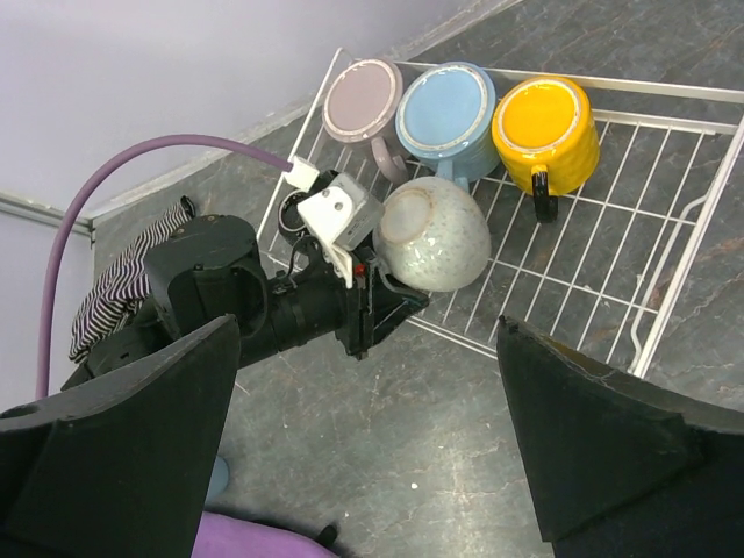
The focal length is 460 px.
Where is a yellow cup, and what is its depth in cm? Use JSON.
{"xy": [543, 133], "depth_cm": 38.5}
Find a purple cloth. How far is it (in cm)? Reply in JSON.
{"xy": [223, 537], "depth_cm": 58.0}
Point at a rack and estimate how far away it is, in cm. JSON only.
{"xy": [595, 276], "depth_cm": 46.5}
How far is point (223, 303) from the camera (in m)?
0.30
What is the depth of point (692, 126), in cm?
44.8
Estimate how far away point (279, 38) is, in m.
0.59
